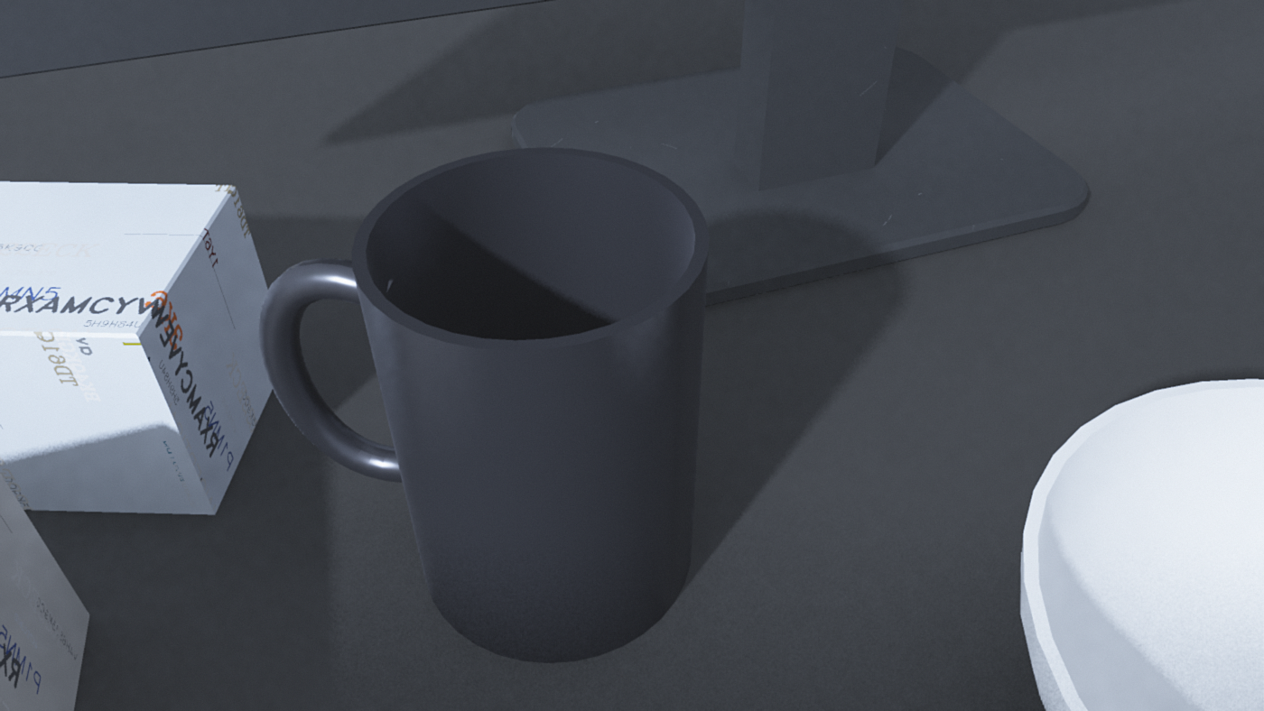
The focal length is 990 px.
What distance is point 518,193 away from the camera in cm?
24.9

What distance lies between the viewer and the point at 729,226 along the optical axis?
1.290 ft

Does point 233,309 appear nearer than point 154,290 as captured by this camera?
No

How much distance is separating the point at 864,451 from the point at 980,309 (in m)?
0.092

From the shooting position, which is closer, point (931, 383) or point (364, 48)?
point (931, 383)

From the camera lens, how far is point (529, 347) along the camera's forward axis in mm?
187

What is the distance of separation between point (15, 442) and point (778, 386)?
0.231 m

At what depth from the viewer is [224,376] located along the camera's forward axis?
0.299 metres

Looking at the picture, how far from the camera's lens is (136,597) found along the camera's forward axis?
273 millimetres

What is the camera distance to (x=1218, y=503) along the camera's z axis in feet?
0.871

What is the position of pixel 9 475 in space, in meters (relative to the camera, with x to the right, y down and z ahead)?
(-0.180, 0.035, 0.286)

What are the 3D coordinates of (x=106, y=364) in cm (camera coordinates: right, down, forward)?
(-13.6, 0.2, 25.5)

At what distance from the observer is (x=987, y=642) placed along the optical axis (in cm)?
26.1

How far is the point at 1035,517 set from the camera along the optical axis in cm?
22.2

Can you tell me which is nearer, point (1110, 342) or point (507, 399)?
point (507, 399)

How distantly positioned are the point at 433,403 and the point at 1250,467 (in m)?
0.216

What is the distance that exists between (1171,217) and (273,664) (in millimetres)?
382
